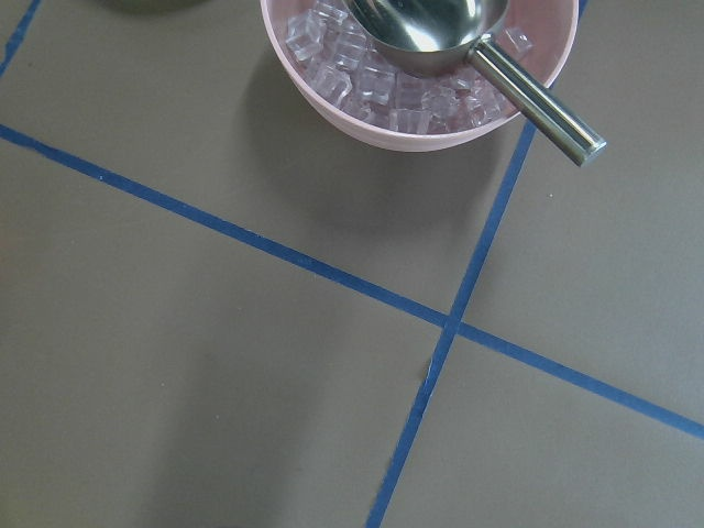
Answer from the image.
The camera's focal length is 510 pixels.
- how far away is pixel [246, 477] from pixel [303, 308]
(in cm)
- About 12.7 cm.
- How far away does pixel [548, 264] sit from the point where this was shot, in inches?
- The camera is 15.6 in from pixel [548, 264].
